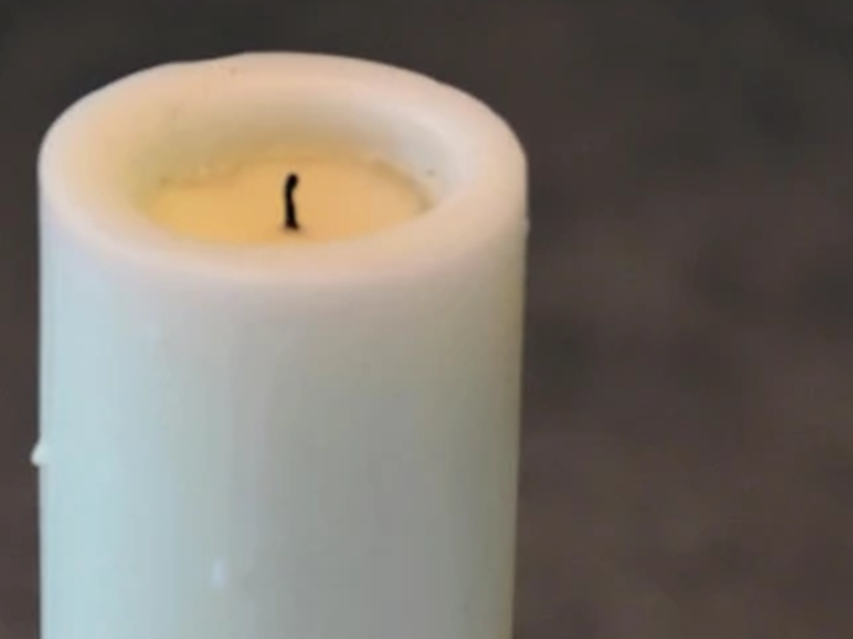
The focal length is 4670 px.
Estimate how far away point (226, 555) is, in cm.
67.2
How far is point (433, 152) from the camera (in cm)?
69.2
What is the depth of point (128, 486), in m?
0.67
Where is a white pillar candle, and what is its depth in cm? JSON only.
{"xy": [276, 550], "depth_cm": 67.1}
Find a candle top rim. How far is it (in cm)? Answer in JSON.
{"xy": [276, 120], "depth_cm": 69.8}
